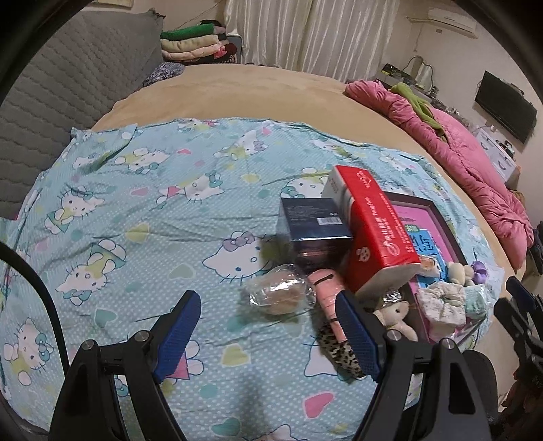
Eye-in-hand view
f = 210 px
<question>Let's figure out how wide the wrapped bun at 277,294 is. I need it in centimetres. Just the number.</question>
<answer>6.3</answer>
<question>Along the viewing direction, how far away is the dark box at 313,225, in centimetres? Just the number.</question>
<answer>23.5</answer>
<question>Please tell me whether the sheet at 135,217 or the wrapped bun at 277,294 is farther from the camera.</question>
<answer>sheet</answer>
